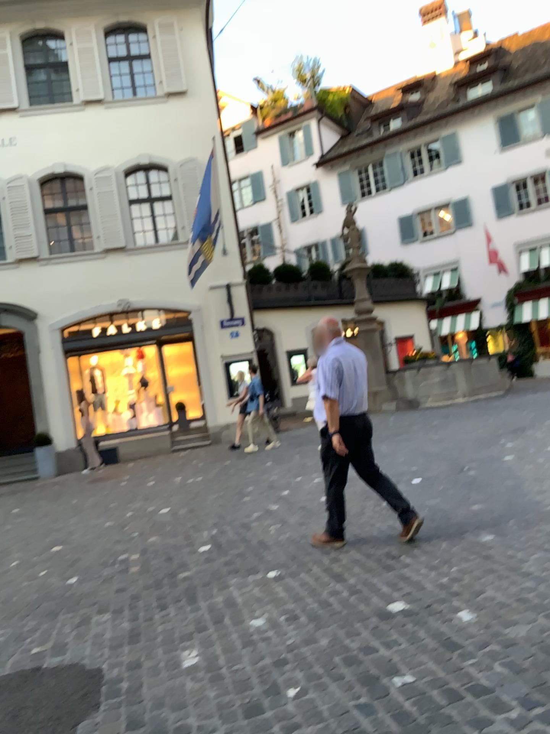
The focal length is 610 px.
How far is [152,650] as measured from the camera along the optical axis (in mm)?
3150

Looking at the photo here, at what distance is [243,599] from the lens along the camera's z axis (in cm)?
360

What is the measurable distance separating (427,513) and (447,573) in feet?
3.50

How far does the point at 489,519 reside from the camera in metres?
4.25

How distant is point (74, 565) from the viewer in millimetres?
4848

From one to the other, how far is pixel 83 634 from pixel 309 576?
53.5 inches

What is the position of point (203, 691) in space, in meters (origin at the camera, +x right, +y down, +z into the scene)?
(-0.31, 1.45, 2.69)

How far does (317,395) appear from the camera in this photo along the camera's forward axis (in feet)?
14.3

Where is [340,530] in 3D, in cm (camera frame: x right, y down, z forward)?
(49, 124, 444)

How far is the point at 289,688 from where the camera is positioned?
260cm

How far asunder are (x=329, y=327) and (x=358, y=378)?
426 millimetres

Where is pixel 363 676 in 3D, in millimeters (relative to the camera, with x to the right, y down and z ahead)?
(381, 1342, 2594)

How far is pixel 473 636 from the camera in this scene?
9.10 feet

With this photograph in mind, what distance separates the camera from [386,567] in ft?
12.2

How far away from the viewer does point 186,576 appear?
416cm
